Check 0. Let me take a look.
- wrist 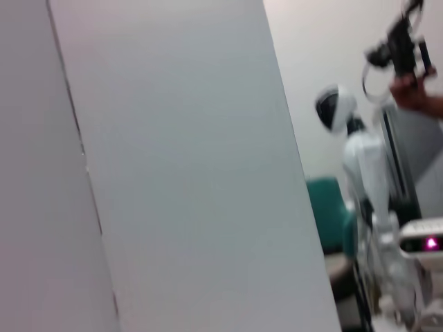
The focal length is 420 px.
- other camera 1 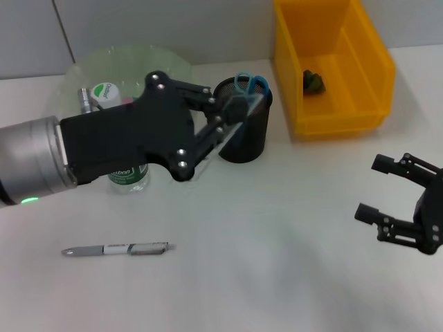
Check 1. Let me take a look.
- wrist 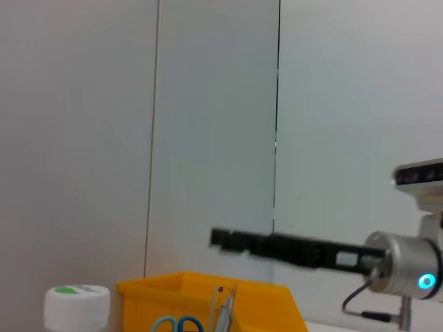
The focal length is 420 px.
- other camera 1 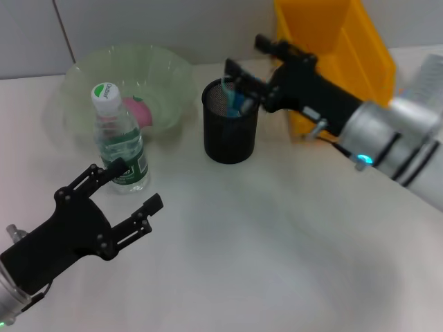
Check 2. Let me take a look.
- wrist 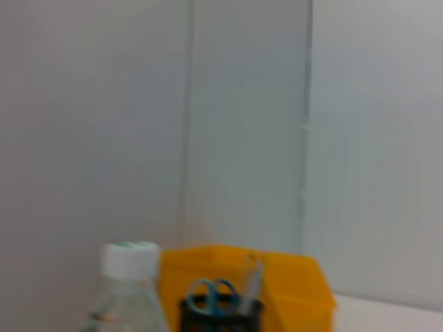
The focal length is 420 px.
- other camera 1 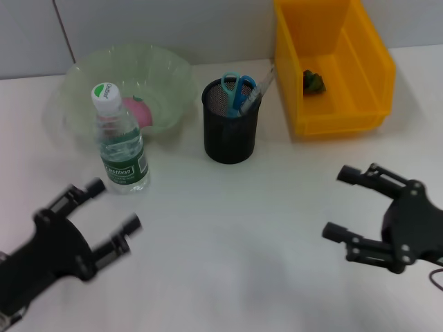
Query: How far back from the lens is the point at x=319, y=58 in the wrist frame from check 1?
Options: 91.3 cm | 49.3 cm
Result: 91.3 cm
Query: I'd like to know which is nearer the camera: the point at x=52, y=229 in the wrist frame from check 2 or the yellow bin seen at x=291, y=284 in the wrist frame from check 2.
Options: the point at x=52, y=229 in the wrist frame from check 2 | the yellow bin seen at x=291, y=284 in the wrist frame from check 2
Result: the point at x=52, y=229 in the wrist frame from check 2
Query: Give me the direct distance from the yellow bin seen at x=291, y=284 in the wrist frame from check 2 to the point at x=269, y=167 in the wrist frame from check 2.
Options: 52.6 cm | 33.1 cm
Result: 33.1 cm
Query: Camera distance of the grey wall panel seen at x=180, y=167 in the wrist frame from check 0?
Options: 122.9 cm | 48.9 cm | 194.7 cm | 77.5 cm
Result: 77.5 cm
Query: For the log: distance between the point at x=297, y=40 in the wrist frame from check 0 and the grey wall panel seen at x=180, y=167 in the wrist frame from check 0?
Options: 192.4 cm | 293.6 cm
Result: 192.4 cm
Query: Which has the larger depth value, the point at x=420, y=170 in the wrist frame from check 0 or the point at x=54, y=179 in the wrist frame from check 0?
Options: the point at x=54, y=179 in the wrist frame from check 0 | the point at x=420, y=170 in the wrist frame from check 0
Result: the point at x=420, y=170 in the wrist frame from check 0
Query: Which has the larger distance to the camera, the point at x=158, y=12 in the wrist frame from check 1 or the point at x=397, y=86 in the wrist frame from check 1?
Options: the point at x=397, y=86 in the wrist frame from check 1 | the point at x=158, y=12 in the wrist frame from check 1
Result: the point at x=397, y=86 in the wrist frame from check 1
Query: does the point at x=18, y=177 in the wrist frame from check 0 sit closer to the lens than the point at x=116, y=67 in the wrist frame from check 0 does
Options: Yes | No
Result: Yes
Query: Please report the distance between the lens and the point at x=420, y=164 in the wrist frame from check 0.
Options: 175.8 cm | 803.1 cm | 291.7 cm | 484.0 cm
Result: 175.8 cm
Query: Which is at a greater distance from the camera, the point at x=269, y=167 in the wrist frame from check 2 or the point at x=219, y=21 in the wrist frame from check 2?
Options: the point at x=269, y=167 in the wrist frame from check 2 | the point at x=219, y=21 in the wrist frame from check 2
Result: the point at x=269, y=167 in the wrist frame from check 2
